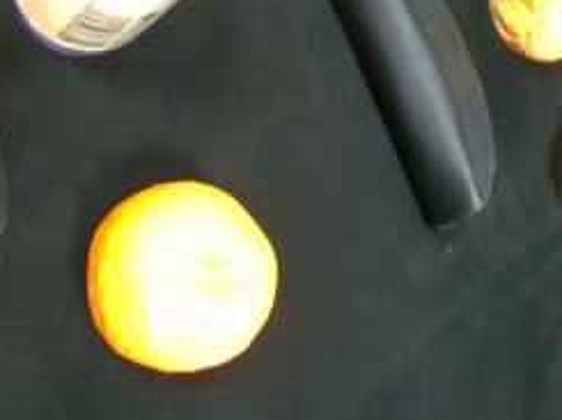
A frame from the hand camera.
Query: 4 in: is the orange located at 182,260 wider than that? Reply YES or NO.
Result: NO
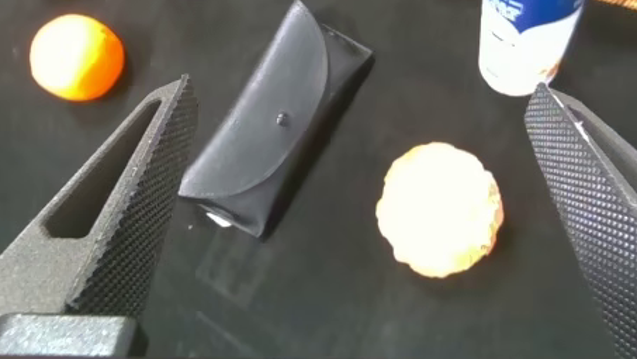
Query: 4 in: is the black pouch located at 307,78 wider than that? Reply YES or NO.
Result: NO
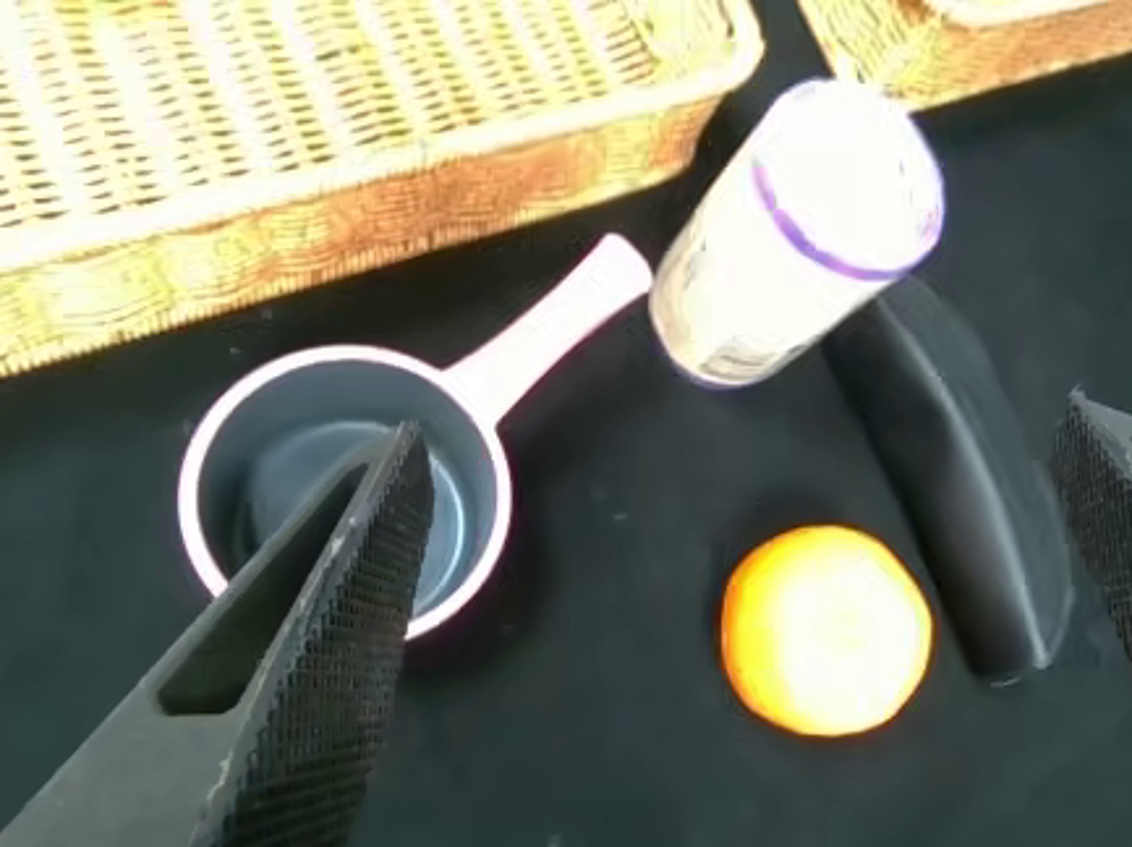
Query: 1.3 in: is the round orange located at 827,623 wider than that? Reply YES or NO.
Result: YES
